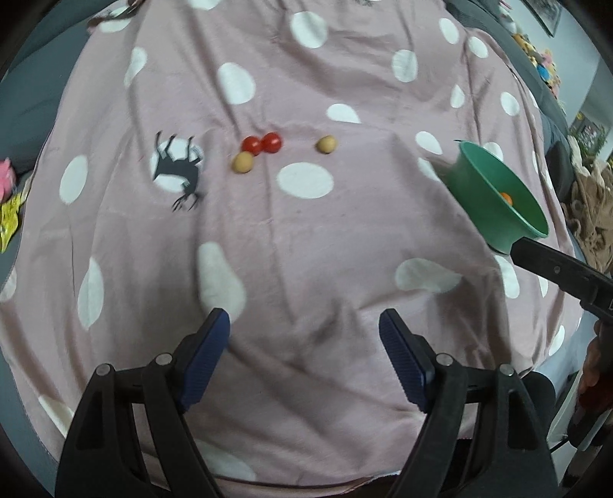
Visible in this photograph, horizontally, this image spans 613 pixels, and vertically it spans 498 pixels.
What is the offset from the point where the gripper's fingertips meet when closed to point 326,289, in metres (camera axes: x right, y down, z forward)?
(0.016, -0.005, 0.046)

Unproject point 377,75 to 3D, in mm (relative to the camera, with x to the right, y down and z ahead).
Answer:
(130, -320, 328)

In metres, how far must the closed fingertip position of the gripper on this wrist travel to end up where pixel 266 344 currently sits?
0.036

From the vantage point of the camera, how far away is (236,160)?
0.259 meters

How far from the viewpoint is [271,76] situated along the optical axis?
0.294 m

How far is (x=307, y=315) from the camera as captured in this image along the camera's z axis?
150mm

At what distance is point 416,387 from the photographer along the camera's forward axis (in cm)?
6.6

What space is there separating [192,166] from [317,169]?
159 mm

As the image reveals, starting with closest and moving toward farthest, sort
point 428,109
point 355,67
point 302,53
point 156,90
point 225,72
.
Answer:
1. point 156,90
2. point 225,72
3. point 302,53
4. point 355,67
5. point 428,109

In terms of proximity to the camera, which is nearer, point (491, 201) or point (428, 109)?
point (491, 201)

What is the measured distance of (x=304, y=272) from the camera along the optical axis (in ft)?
0.637

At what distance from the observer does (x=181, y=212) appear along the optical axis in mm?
224

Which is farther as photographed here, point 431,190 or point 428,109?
point 428,109

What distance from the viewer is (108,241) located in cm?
16.5

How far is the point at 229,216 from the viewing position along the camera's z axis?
0.733 feet

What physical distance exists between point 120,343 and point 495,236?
426 millimetres

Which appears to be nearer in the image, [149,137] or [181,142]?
[149,137]

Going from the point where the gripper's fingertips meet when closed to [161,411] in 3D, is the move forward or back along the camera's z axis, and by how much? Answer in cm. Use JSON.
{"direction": "back", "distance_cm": 8.6}

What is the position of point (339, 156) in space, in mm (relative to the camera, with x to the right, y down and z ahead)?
(48, -136, 320)

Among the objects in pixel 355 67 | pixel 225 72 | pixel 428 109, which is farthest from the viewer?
pixel 428 109

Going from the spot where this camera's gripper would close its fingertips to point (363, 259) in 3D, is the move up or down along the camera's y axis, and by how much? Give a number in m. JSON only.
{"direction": "up", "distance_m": 0.026}

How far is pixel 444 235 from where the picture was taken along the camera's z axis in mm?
247

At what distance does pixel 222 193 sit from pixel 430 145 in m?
0.439

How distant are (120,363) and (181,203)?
176mm

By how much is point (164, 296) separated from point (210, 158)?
151mm

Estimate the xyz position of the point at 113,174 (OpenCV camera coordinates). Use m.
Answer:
(-0.224, -0.088, 0.193)
